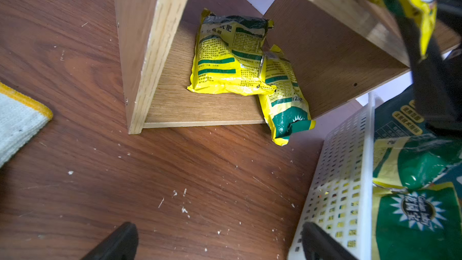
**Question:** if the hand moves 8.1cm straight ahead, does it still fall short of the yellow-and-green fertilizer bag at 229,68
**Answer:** yes

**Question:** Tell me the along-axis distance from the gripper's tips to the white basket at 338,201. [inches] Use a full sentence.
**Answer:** Only counting the approach direction, the white basket at 338,201 is forward of the fingertip plane by 2.8in.

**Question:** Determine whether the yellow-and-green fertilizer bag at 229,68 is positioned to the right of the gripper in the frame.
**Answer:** yes

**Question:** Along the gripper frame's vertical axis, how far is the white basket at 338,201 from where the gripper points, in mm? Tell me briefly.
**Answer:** Shift 72mm down.

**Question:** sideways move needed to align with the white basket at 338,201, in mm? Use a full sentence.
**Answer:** The left/right displacement of the white basket at 338,201 relative to the tool tip is 136mm to the right.

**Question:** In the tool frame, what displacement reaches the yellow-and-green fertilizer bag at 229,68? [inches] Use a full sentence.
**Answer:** The gripper should go 0.6in to the right, 1.9in up and 6.2in forward.

